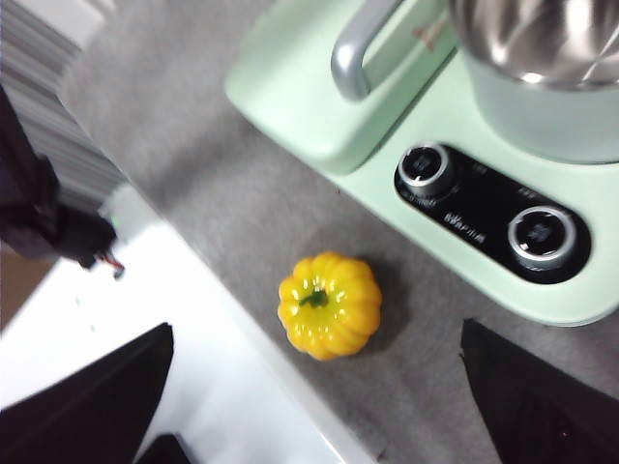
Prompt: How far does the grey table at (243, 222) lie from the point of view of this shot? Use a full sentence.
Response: The scene depth at the grey table at (243, 222) is 17.8 in.

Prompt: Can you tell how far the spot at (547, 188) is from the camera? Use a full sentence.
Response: The spot at (547, 188) is at a depth of 10.6 in.

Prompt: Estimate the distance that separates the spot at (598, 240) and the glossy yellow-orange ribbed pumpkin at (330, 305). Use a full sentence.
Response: The real-world distance between the spot at (598, 240) and the glossy yellow-orange ribbed pumpkin at (330, 305) is approximately 6.8 in.

